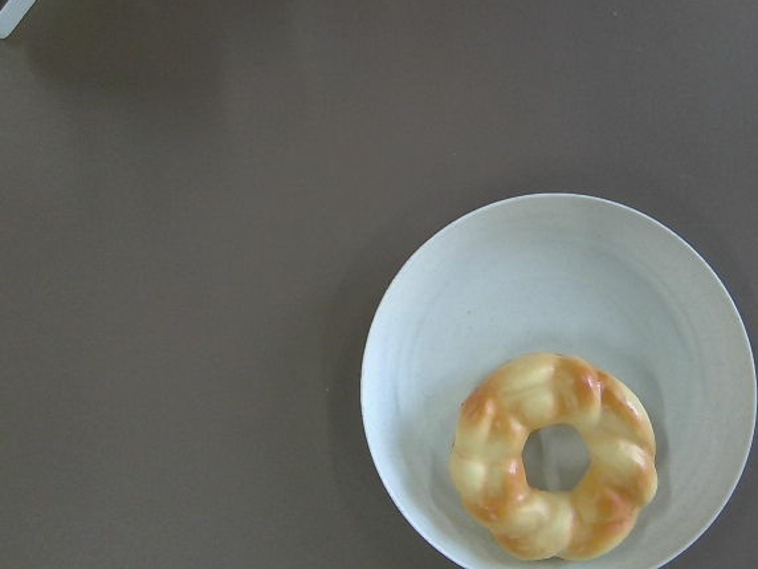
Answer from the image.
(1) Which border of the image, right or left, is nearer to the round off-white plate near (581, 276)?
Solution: Right
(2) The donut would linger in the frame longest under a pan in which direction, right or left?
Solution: Right
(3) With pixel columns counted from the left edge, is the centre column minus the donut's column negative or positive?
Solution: Negative
